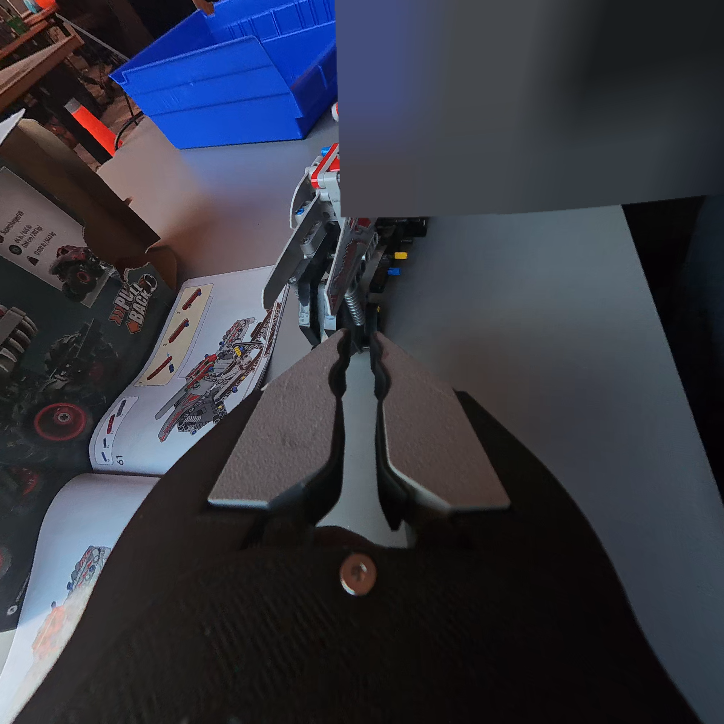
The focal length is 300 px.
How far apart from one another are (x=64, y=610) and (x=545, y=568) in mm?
263

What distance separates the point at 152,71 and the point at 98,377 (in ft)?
1.33

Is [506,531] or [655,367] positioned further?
[655,367]

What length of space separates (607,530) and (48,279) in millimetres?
359

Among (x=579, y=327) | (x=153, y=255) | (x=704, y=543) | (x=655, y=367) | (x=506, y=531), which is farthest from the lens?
(x=153, y=255)

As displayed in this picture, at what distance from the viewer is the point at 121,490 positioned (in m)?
0.20

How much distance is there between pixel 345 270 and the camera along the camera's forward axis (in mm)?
154

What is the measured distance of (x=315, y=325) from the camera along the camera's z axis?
0.18 m

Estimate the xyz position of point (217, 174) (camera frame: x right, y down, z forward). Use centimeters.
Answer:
(-19.9, -25.7, 41.7)

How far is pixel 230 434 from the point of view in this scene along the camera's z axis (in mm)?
80

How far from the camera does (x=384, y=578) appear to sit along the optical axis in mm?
49

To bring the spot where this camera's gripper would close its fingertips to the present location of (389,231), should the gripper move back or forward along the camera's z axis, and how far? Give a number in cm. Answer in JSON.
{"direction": "forward", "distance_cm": 6.9}

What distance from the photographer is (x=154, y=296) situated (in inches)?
11.22

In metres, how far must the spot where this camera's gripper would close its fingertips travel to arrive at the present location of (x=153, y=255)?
0.30

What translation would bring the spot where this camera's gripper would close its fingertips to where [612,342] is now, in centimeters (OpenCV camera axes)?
(14.3, 0.4, 2.0)

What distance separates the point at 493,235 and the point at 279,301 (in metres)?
0.18

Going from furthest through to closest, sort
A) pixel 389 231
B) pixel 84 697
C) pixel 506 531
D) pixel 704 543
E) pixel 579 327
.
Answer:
pixel 389 231 > pixel 579 327 > pixel 704 543 > pixel 506 531 > pixel 84 697

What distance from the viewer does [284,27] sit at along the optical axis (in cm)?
45.4

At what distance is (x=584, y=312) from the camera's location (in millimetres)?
185

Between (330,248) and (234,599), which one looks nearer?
(234,599)

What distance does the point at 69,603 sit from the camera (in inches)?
6.98

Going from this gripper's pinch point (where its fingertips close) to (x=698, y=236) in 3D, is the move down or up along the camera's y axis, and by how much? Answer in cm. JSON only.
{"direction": "up", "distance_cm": 6.6}

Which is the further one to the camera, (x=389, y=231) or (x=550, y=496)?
(x=389, y=231)

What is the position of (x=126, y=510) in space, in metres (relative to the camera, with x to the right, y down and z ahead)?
(-0.145, 0.091, 0.187)

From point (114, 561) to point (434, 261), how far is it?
23.7cm

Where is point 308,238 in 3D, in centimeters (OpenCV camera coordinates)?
(-3.1, -7.3, 17.9)

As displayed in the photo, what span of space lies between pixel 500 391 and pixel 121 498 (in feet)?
0.80
